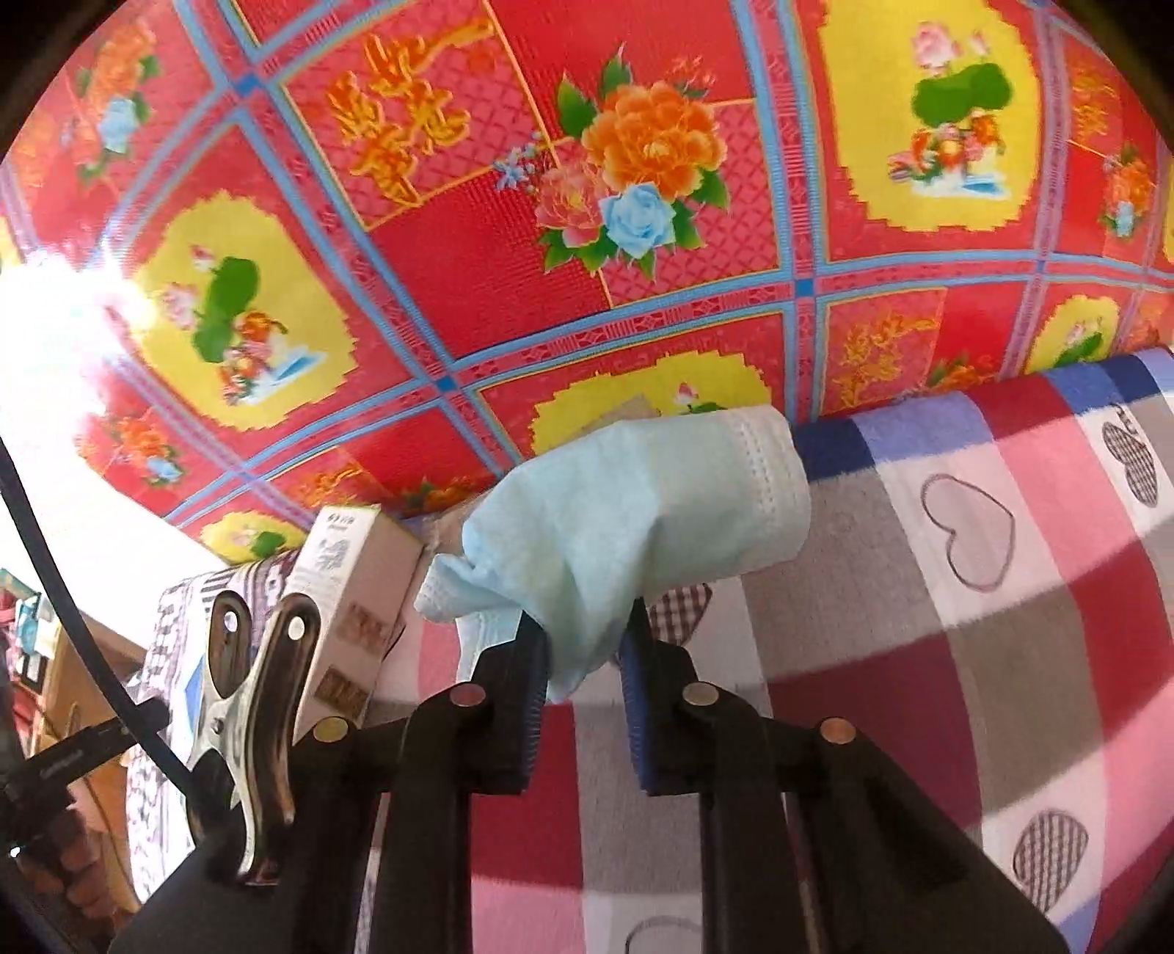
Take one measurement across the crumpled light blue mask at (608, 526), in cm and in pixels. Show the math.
Physical span ≈ 4.9 cm
Edge pixels: (559, 447), (654, 601)
Span in the image = √((654 - 559)² + (601 - 447)²) = 181 px
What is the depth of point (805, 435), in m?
0.200
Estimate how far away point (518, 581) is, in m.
0.112
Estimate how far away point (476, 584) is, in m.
0.120
